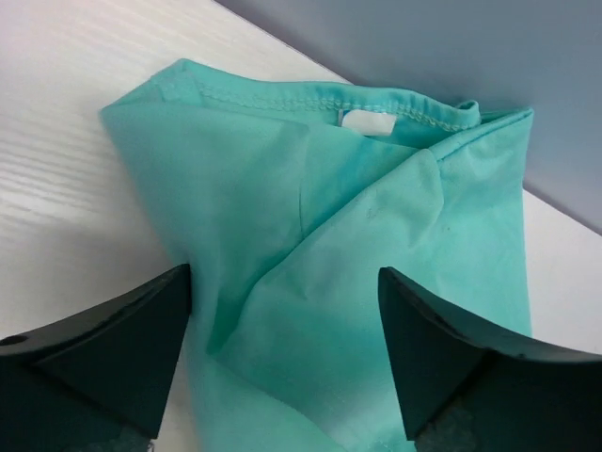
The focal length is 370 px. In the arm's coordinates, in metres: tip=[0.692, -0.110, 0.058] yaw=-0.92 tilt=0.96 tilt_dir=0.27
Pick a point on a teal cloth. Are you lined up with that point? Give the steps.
Teal cloth: pixel (285, 207)
Where the gripper would land if it went straight down: (262, 265)
Offset right in the picture ~ 0.011 m
Offset up in the picture ~ 0.027 m
Picture right, in the arm's axes = (cos(yaw), sin(yaw)) = (cos(-0.92), sin(-0.92)) = (0.606, -0.796)
Picture up, in the arm's axes = (-sin(yaw), cos(yaw)) = (0.796, 0.606)
Move = offset right * picture right + offset up * picture up = 0.011 * (0.606, -0.796) + 0.027 * (0.796, 0.606) = (0.028, 0.008) m
Target = tip + move = (0.692, -0.110) + (0.028, 0.008) = (0.720, -0.102) m
Distance to move = sqrt(0.028**2 + 0.008**2) = 0.029 m
Lined up (within 0.02 m)? 0.029 >= 0.02, so no
